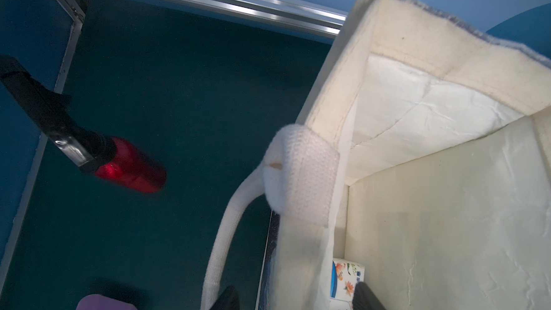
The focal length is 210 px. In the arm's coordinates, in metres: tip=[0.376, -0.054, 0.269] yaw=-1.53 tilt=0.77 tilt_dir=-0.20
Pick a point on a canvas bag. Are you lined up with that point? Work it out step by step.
Canvas bag: at (441, 133)
Where the gripper would land if lowered vertically: (260, 245)
Offset right in the image: about 0.129 m
Offset up in the image: about 0.095 m
Image right, in the arm's axes = (cos(yaw), sin(yaw)) = (cos(-1.53), sin(-1.53)) = (0.041, -0.999)
Image up, in the arm's axes = (-sin(yaw), cos(yaw)) = (0.999, 0.041)
Move = offset right * image right + offset up * image up = 0.129 * (0.041, -0.999) + 0.095 * (0.999, 0.041) = (0.100, -0.125) m
Goal = tip + move = (0.376, -0.054) + (0.100, -0.125) = (0.476, -0.179) m
Length of the move = sqrt(0.100^2 + (-0.125)^2) = 0.160 m
Lined up (within 0.02 m)? 0.160 >= 0.02, so no
